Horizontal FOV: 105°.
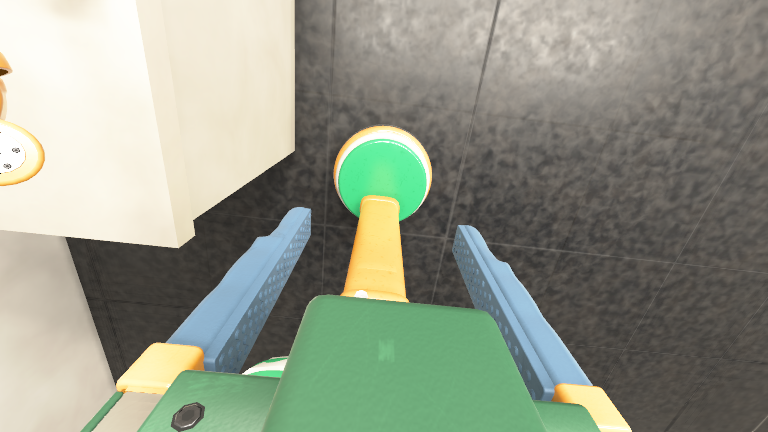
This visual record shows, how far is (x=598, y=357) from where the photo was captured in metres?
1.801

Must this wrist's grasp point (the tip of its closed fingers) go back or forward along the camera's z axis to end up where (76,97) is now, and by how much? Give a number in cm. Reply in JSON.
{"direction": "forward", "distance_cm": 26.2}

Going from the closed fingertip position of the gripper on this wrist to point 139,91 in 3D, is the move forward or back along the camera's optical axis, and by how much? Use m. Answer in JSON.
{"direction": "forward", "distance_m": 0.259}

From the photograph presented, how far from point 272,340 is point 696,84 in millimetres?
2371

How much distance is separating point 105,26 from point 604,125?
62.34 inches

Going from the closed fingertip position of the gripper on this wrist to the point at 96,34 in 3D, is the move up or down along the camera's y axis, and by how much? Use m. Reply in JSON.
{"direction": "up", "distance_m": 0.251}

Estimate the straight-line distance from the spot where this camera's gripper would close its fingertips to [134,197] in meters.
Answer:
0.522

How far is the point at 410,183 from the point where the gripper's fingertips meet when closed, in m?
1.019

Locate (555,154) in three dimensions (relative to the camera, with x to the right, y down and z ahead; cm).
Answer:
(76.1, -27.3, 132.5)

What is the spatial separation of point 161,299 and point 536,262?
6.673 feet

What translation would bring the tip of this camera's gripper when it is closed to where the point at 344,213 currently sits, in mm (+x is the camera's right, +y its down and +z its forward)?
(-190, -20, 1274)

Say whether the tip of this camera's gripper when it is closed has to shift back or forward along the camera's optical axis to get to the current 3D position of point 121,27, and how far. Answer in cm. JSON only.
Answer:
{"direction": "forward", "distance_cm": 22.8}

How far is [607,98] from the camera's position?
1.233m

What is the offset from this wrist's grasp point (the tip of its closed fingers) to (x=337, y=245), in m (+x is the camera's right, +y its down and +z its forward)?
(-0.235, 0.141, 1.343)

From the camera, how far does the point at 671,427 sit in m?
2.052

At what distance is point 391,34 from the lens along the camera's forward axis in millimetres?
1148

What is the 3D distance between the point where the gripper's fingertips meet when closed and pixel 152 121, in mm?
464

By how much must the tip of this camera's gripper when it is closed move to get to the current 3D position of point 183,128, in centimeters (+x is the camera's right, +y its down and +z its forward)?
(-38.0, -17.4, 39.7)

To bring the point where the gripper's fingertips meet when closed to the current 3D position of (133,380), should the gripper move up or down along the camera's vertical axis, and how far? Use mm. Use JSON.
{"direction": "down", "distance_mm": 26}

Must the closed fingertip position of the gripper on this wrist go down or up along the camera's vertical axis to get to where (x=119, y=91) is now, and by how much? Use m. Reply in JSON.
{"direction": "up", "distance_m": 0.186}
